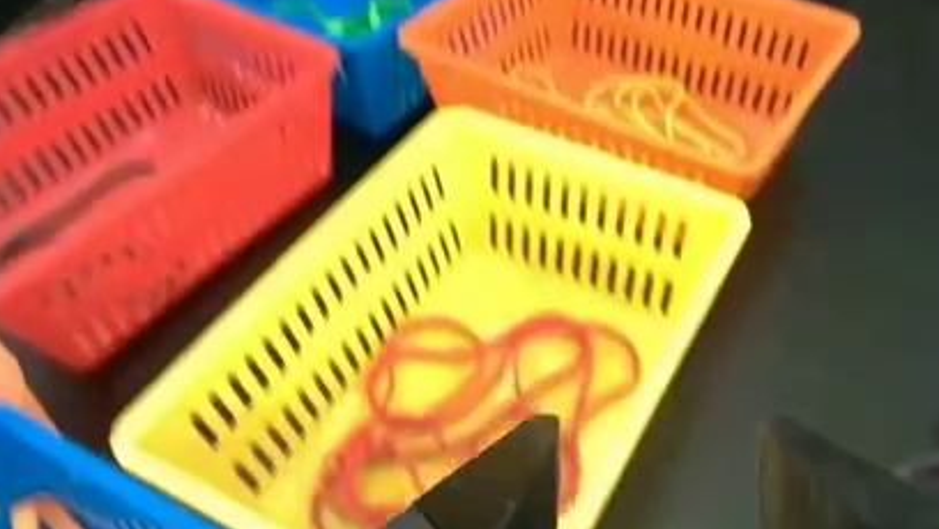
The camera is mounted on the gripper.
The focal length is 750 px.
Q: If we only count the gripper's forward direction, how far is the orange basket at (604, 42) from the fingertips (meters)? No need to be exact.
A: Looks like 0.29 meters.
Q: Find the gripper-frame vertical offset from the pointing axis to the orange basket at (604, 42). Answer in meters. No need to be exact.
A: It's 0.06 meters up.
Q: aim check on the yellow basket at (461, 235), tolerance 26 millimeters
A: nope
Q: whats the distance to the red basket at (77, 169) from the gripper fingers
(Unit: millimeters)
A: 316 millimeters from the fingertips.
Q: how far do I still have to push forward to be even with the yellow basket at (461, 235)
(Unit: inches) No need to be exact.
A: 7 inches more.
